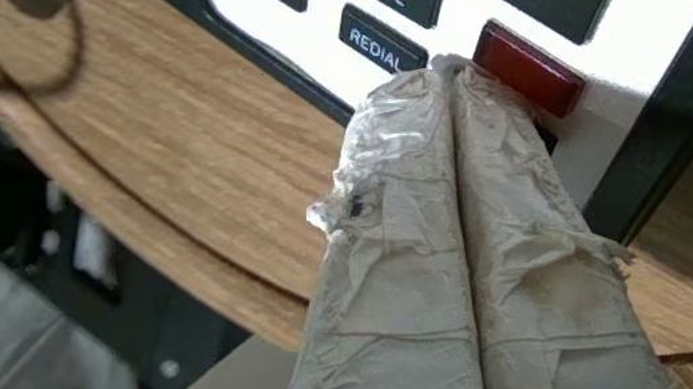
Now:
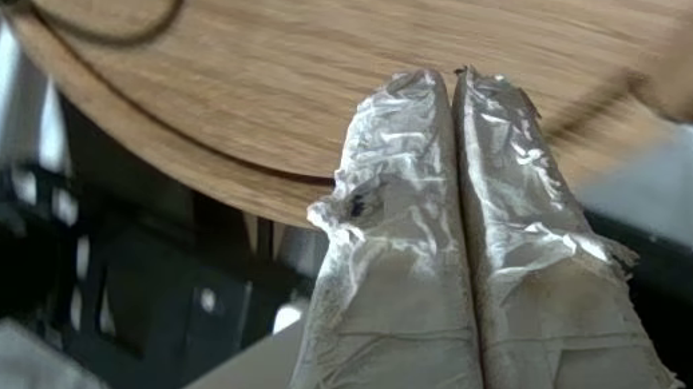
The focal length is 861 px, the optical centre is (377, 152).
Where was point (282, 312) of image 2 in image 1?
hidden
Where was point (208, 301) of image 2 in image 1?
hidden
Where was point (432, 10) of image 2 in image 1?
hidden
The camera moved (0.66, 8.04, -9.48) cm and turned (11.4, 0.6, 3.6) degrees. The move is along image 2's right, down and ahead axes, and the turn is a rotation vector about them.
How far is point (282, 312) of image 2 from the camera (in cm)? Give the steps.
Match in image 1: hidden, so can't triangulate
Depth ≈ 58.5 cm
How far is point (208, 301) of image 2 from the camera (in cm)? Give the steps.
Match in image 1: hidden, so can't triangulate
Depth ≈ 62.3 cm
